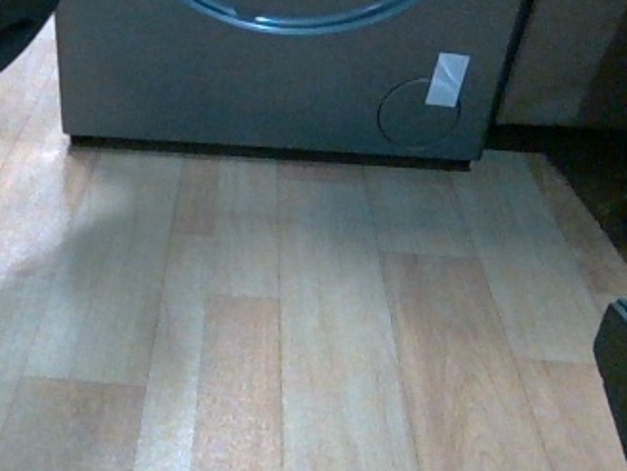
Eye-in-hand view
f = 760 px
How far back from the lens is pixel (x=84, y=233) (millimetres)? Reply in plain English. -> From the lens, pixel (x=84, y=233) is about 948 millimetres away.
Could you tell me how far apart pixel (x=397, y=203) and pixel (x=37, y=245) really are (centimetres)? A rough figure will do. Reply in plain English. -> Going straight from pixel (x=397, y=203) to pixel (x=37, y=245) covers 50 centimetres.
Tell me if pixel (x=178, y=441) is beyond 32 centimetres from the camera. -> Yes
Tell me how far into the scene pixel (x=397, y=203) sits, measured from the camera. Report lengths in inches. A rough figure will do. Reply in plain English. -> Pixel (x=397, y=203) is at a depth of 43 inches.
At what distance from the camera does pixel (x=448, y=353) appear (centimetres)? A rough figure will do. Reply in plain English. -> Pixel (x=448, y=353) lies at roughly 88 centimetres from the camera.
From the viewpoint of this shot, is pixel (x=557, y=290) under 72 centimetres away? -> No
